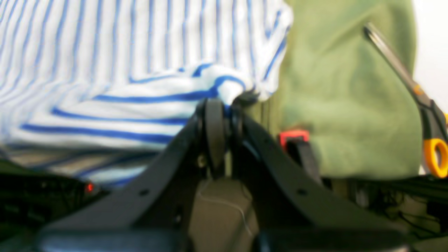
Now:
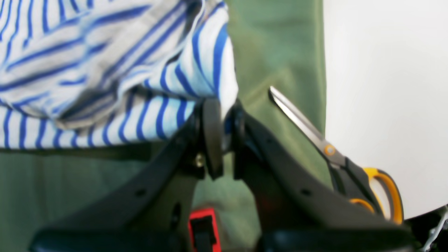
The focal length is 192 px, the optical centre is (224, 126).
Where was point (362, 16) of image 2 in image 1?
out of view
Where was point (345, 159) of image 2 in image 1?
[431, 101]
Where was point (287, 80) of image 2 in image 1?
[382, 19]
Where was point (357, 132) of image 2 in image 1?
[442, 80]
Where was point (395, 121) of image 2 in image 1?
out of view
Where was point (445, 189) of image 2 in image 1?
out of view
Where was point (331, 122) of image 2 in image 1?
[419, 66]
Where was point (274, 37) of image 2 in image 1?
out of view
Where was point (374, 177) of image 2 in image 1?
out of view
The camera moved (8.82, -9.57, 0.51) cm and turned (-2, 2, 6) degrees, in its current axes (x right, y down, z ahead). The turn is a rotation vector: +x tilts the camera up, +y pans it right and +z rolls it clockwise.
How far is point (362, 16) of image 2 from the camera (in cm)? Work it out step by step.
Match in image 1: out of view, so can't triangulate
Depth by eye ≈ 23.3 cm
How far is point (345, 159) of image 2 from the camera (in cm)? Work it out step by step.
Match in image 1: (431, 101)
Lens distortion: too large to triangulate
Depth by eye ≈ 21.3 cm
